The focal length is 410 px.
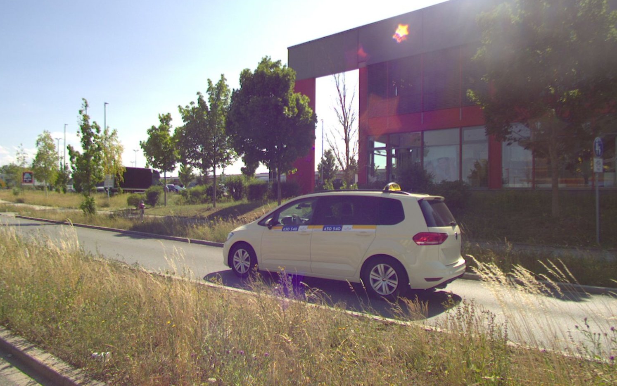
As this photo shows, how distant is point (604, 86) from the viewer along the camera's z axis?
1412cm

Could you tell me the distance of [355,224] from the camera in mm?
6574

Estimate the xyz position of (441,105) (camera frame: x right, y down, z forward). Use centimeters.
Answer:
(759, -489, 2394)

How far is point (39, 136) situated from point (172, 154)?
23.0 metres

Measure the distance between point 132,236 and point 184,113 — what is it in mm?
11992

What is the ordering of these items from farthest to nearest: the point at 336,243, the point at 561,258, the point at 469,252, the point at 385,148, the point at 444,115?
the point at 385,148 → the point at 444,115 → the point at 561,258 → the point at 336,243 → the point at 469,252

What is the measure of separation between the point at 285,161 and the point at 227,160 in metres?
4.95

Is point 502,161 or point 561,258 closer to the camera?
point 561,258

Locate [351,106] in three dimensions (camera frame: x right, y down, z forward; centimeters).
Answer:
(120, -235, 1163)

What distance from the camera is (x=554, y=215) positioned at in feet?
52.3

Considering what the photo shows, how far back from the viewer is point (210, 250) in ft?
38.9

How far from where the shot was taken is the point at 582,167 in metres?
23.2

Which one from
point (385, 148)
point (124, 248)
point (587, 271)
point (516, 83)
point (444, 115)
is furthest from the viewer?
point (385, 148)

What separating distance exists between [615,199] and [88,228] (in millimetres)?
21830

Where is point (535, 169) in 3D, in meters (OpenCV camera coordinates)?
(11.35, -1.17, 21.28)

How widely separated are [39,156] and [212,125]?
27.8 m

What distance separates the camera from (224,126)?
23986mm

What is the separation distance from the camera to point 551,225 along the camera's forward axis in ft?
48.1

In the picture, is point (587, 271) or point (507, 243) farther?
point (587, 271)

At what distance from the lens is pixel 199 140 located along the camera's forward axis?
2435 cm

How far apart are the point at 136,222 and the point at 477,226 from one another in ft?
48.0

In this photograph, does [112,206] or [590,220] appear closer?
[590,220]

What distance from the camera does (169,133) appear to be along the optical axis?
28.6 m
